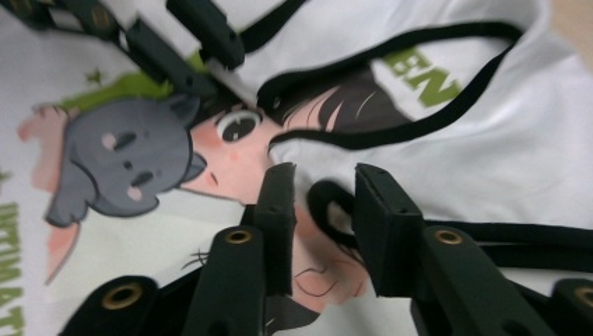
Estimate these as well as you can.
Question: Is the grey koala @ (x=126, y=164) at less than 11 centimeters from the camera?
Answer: no

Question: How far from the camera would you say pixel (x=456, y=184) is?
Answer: 13.2 centimeters

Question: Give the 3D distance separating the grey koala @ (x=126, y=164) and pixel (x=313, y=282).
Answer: 10.0 centimeters

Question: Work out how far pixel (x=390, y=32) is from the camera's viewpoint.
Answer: 17.8 centimeters

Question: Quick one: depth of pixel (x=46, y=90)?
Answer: 16.7 centimeters

